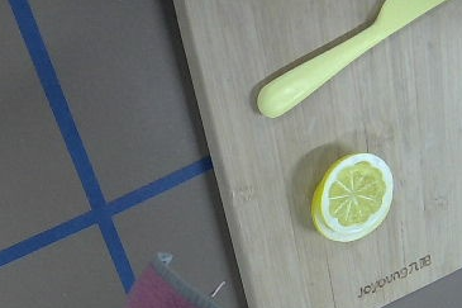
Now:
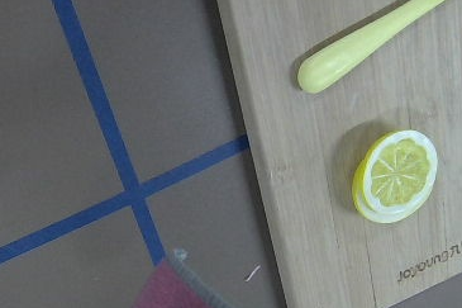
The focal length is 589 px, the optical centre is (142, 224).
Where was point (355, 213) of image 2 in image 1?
[314, 232]
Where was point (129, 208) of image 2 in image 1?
[96, 226]
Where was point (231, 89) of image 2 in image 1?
[194, 112]
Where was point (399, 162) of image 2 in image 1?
[355, 184]
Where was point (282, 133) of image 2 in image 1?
[244, 155]
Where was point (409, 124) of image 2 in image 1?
[367, 147]
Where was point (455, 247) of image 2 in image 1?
[413, 264]
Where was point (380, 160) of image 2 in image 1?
[337, 181]
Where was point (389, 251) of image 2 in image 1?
[349, 268]
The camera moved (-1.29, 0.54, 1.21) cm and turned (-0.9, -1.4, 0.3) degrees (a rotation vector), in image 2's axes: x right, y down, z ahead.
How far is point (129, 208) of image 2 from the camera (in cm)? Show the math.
In image 1: (96, 226)
Lens distortion: small
Corrected for the turn = (96, 226) rotated by (0.9, 1.4, -0.3) degrees = (110, 217)
Parallax in x = 110 - 129 = -19 px
Pixels from centre = 110 - 142 = -32 px
Depth = (focal length * move right - pixels from centre * move ahead) / parallax = (589 * (-1.29) - (-32) * 1.21) / (-19) = (-759.81 - (-38.72)) / (-19) = -721.09 / (-19) = 38.0 cm
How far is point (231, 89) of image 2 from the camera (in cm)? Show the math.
In image 1: (194, 112)
Lens distortion: small
Corrected for the turn = (194, 112) rotated by (0.9, 1.4, -0.3) degrees = (208, 102)
Parallax in x = 208 - 231 = -23 px
Pixels from centre = 208 - 142 = 66 px
Depth = (focal length * move right - pixels from centre * move ahead) / parallax = (589 * (-1.29) - 66 * 1.21) / (-23) = (-759.81 - 79.86) / (-23) = -839.67 / (-23) = 36.5 cm
